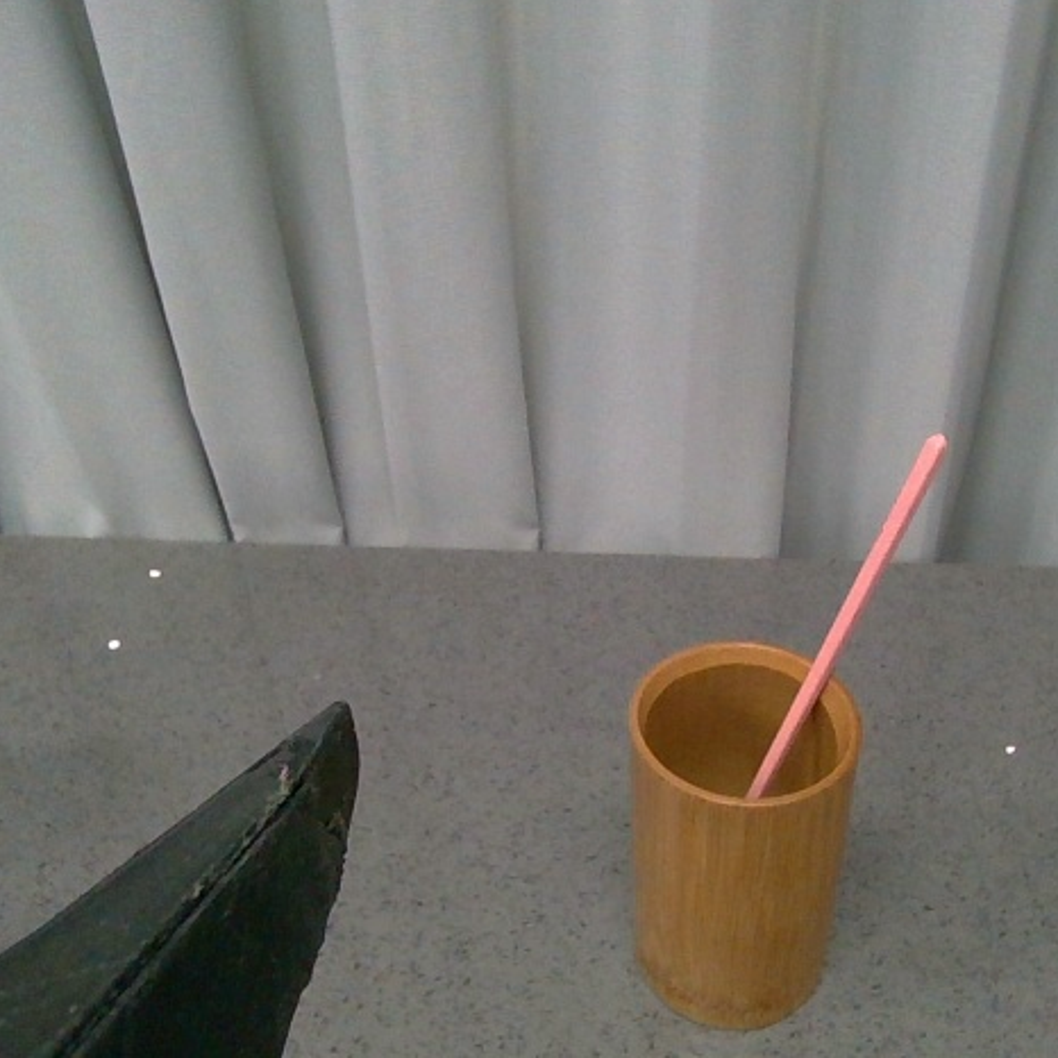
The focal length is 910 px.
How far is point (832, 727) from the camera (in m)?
0.325
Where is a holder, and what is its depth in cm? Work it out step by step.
Location: (743, 832)
Opposite edges: (634, 835), (845, 835)
Size in pixels = 845 - 634 = 211 px
Physical size ≈ 7.4 cm
Depth = focal length * physical size / size in pixels = 910 * 7.4 / 211 = 31.9 cm
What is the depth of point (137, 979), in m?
0.063
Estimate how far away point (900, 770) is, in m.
0.466
